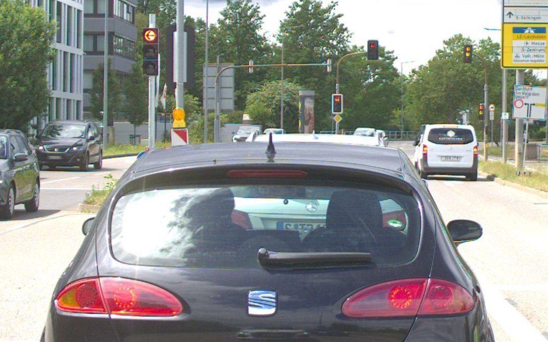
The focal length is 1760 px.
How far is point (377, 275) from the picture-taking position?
6184 millimetres

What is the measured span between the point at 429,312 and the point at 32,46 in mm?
55740

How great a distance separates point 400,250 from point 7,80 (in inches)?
2128

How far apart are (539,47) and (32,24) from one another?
19270 mm

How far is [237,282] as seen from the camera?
6201 millimetres

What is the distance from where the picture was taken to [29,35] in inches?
2408

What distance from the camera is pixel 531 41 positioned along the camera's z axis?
66.9 metres

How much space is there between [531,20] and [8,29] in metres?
20.1

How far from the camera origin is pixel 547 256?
21.4 metres

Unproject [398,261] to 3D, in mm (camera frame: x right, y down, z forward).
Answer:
(462, 336, 6502)

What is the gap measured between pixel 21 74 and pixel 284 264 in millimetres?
54965

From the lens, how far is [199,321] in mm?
6176

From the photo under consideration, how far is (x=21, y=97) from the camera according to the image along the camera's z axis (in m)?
60.2

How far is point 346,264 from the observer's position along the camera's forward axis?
669cm

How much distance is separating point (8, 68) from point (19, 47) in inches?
206

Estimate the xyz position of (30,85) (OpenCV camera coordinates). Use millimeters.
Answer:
(-8242, -2872, 59951)

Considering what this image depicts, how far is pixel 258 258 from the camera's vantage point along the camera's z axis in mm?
6689

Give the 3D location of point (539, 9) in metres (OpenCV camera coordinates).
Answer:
(10.16, -6.15, 66.88)
